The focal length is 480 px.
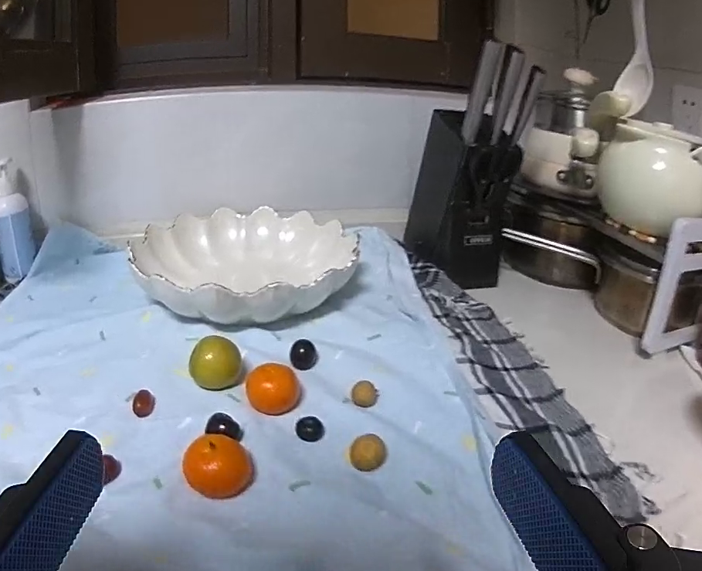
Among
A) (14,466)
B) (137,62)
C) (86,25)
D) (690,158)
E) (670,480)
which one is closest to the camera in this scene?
(14,466)

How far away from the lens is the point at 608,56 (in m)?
0.59

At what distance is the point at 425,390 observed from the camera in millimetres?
420

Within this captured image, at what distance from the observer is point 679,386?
0.44 metres

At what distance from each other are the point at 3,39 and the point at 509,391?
64.1cm

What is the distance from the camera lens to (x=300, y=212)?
0.69m

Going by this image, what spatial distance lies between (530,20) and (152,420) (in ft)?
2.71

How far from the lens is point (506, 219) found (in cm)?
69.6

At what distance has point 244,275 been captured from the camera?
63.2cm

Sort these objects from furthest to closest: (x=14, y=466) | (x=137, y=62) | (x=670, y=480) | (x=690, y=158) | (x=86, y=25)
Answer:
(x=137, y=62) > (x=86, y=25) > (x=690, y=158) > (x=670, y=480) > (x=14, y=466)

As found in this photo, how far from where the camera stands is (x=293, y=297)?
48.1 centimetres

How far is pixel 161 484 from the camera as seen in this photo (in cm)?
29.6

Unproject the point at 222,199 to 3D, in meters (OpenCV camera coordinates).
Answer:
(-0.195, -0.131, 0.699)

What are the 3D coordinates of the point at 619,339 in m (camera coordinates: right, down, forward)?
(0.347, 0.067, 0.540)

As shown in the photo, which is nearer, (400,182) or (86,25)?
(86,25)

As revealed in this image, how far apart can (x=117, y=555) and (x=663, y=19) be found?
921mm

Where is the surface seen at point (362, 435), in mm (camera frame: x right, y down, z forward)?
(10, 111, 343)

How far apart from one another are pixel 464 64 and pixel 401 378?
2.020 ft

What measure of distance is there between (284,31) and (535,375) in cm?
61.4

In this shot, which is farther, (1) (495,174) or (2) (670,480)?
(1) (495,174)

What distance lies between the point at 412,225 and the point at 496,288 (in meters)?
0.17

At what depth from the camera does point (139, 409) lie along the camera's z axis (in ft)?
1.18

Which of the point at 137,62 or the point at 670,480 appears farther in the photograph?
the point at 137,62
